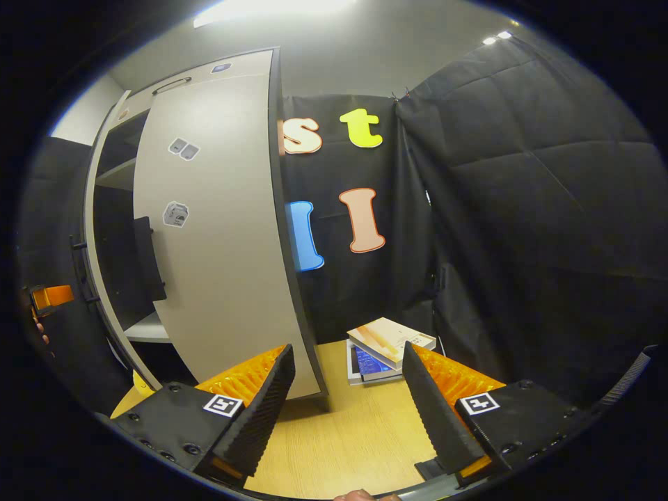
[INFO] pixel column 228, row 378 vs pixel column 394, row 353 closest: pixel column 228, row 378
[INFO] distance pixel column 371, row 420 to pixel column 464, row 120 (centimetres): 110
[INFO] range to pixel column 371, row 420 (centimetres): 38
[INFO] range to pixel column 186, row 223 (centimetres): 30
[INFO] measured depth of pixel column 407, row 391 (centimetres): 47
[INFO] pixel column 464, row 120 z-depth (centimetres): 57
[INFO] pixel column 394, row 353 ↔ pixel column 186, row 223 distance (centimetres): 62
